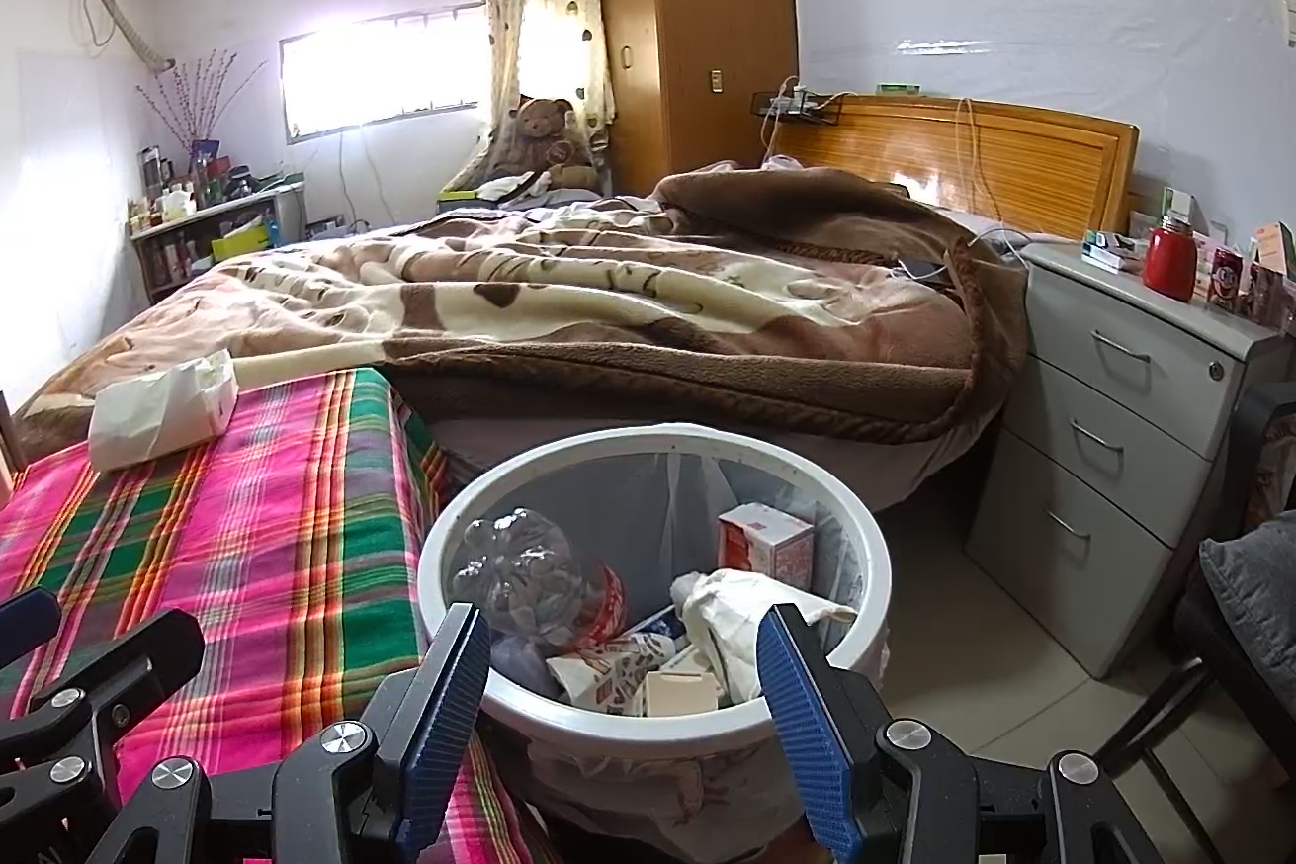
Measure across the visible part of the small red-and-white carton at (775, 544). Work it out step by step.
Physical span ≈ 6.1 cm
Opposite edges: (718, 529), (813, 555)
Apparent span = sqrt((813 - 718)^2 + (555 - 529)^2) = 98 px
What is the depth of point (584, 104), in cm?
235.5
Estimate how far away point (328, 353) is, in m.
0.700
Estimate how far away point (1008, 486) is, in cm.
85.4
